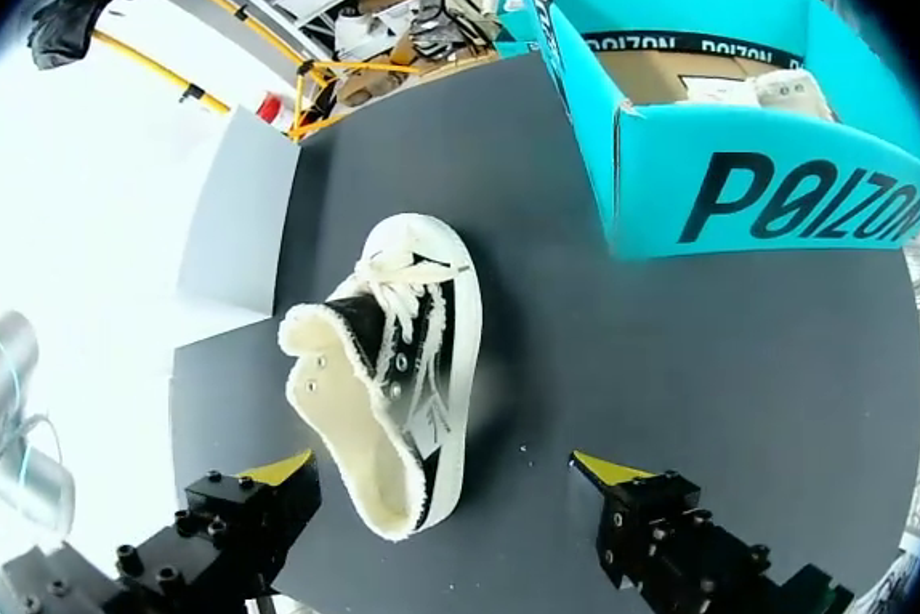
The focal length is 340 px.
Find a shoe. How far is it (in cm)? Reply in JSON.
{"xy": [396, 387], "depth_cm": 19.1}
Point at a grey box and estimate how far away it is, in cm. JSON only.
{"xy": [234, 218], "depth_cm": 33.6}
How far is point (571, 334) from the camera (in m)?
0.24
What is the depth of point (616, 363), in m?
0.22
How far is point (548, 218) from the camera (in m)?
0.26
